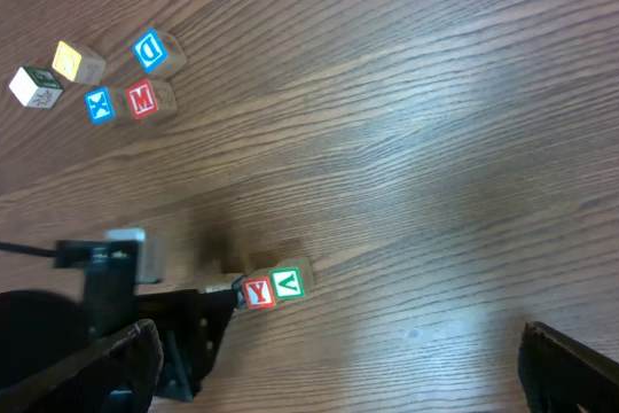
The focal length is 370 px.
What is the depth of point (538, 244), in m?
0.308
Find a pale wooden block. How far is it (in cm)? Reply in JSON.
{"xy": [79, 63], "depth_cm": 36.5}
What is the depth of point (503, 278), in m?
0.321
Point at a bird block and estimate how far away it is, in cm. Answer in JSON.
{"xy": [36, 87], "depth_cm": 38.7}
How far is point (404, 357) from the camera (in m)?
0.362
